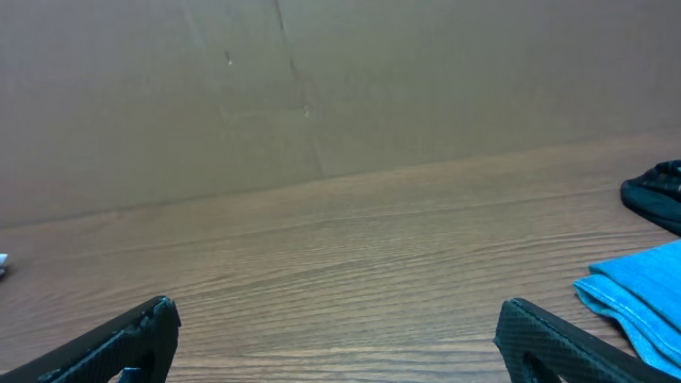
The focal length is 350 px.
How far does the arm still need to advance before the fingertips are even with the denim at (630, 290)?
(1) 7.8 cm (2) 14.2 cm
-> 2
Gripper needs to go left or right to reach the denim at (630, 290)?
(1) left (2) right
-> 2
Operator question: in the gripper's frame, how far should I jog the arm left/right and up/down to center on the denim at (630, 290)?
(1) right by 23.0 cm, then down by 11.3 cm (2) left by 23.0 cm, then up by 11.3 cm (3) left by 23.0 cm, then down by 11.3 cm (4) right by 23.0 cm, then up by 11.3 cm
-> 1
